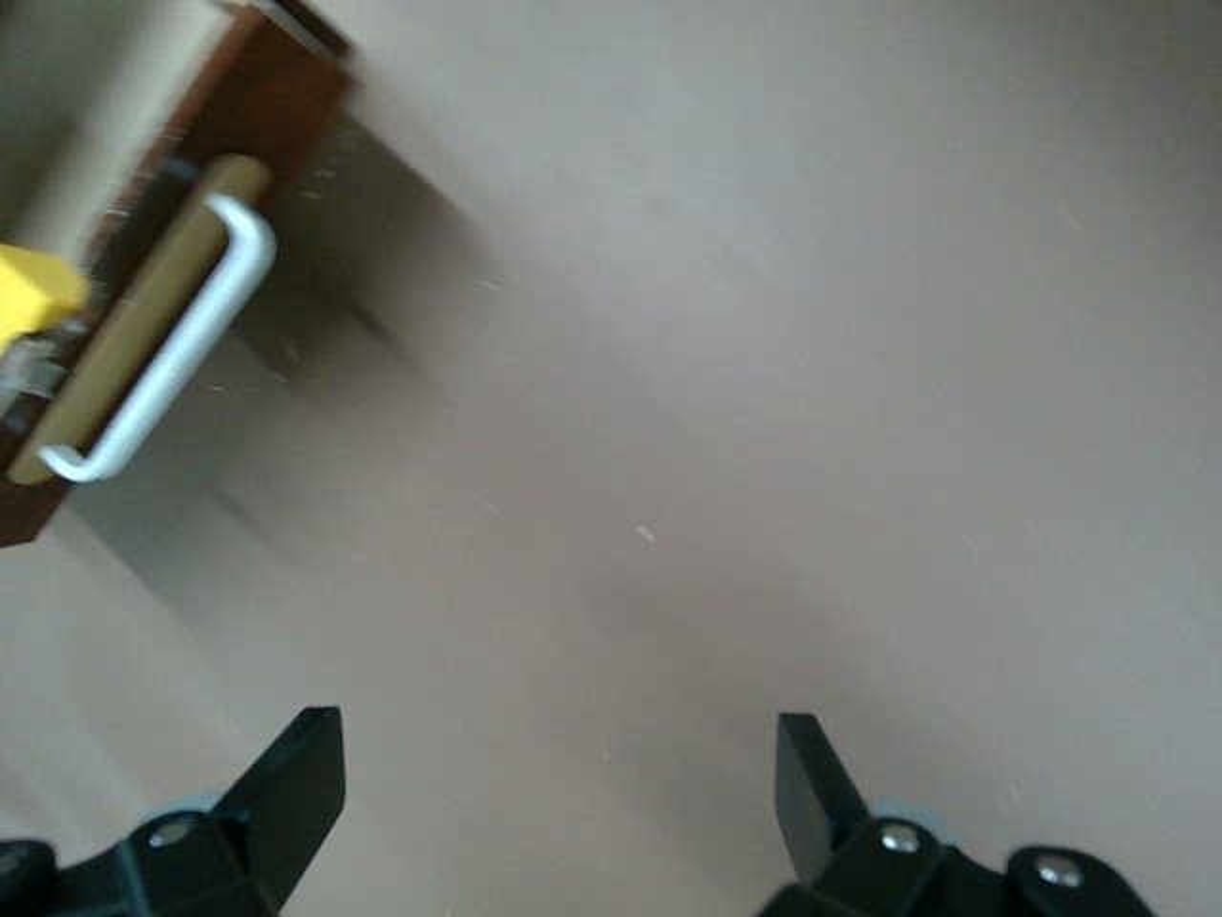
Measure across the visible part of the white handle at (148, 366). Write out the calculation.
Real size ≈ 16.2 cm
Opposite edges: (74, 480), (252, 211)
Apparent size = sqrt((252 - 74)^2 + (480 - 211)^2) = 323 px
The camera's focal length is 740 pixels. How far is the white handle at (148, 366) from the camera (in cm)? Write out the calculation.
Distance from the camera = focal length * real size / apparent size = 740 * 16.2 / 323 = 37.1 cm
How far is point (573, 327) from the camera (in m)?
0.467
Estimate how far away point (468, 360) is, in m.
0.482
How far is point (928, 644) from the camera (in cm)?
43.7
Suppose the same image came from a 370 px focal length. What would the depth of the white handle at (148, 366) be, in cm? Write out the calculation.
Distance from the camera = focal length * real size / apparent size = 370 * 16.2 / 323 = 18.6 cm
